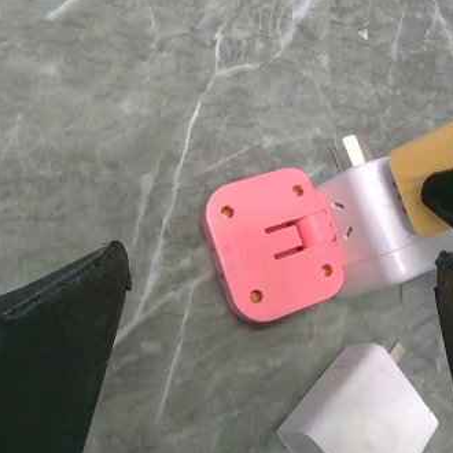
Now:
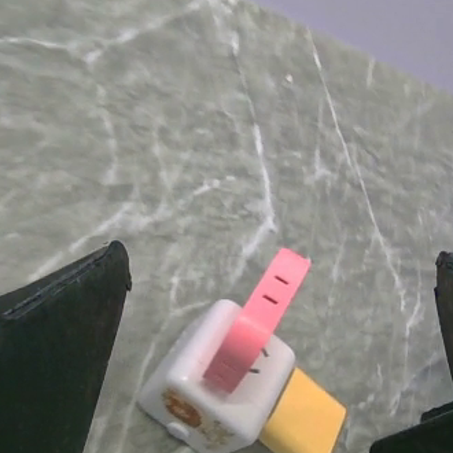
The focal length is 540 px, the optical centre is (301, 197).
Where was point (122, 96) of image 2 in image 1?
out of view
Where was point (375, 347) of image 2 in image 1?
hidden
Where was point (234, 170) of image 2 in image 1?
out of view
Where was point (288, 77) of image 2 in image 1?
out of view
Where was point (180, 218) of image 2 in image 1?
out of view
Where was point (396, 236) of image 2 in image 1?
out of view
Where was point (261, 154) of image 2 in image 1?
out of view
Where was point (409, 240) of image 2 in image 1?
out of view
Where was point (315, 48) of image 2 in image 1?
out of view
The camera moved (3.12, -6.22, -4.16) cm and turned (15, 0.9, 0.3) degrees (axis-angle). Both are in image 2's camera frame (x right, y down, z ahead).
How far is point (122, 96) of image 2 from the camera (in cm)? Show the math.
Same point in image 1: out of view, so can't triangulate
Depth ≈ 40.0 cm
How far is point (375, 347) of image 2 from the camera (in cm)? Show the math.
Same point in image 1: hidden, so can't triangulate
Depth ≈ 41.2 cm
